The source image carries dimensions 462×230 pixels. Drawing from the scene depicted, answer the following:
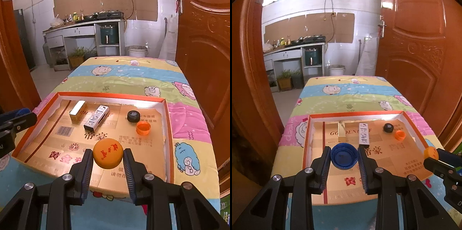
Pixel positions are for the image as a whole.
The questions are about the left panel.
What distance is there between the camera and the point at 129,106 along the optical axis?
327 mm

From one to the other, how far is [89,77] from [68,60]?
5.288ft

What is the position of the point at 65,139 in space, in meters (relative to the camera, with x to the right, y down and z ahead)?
(-0.106, 0.051, 0.256)

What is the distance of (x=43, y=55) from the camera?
2.25m

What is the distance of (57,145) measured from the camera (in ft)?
0.79

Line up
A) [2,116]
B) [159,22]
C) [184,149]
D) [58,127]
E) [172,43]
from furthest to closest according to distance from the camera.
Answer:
[159,22] → [172,43] → [58,127] → [184,149] → [2,116]

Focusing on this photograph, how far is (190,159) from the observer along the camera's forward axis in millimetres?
209

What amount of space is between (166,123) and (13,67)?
1.360 ft

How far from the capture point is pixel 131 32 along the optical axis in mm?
1749

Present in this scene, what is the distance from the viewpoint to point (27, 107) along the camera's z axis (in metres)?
0.34

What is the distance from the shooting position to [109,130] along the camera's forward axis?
27.2 cm

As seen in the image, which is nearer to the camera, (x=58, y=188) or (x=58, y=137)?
(x=58, y=188)

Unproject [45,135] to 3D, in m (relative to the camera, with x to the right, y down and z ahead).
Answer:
(-0.162, 0.046, 0.265)

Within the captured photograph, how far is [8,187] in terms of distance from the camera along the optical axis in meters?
0.16

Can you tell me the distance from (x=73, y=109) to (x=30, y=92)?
18.2cm

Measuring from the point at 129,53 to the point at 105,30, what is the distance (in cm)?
49.1

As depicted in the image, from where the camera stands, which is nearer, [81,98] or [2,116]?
[2,116]

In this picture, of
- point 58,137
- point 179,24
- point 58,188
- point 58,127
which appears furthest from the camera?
point 179,24

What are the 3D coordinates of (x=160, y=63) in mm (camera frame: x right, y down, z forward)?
(230, -258, 575)

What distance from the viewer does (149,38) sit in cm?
176.4

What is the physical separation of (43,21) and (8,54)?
2526 millimetres

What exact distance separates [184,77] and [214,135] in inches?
14.62

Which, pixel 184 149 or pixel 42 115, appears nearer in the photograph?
pixel 184 149
